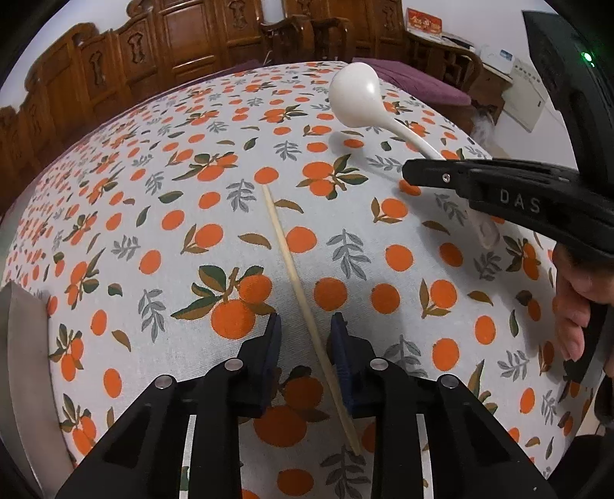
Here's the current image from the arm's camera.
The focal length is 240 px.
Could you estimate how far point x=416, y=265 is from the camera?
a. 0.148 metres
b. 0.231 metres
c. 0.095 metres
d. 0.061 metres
a.
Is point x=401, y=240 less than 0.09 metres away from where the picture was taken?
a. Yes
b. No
b.
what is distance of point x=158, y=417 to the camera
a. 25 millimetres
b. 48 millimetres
b.
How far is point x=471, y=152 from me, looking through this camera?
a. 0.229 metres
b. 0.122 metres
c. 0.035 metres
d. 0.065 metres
a.
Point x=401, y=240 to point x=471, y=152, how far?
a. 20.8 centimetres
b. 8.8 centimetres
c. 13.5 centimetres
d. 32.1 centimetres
a.
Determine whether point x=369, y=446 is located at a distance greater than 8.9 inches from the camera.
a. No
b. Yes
a.
